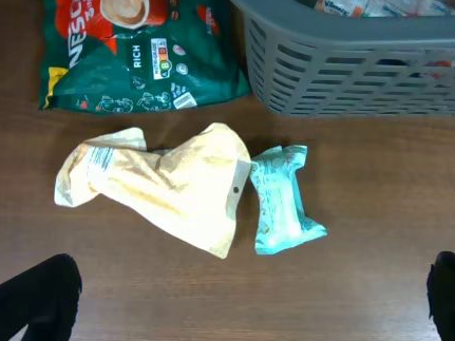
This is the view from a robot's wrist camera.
Should the jaws be shifted right to match up with the cream pouch at (165, 185)? Return a boolean. False
how far till the fingertips are even with the cream pouch at (165, 185)
Report lengths in cm. 25.5 cm.
What's the fingertip-to-target distance if the target is the teal packet at (281, 199)? Report lengths in cm. 28.3 cm.
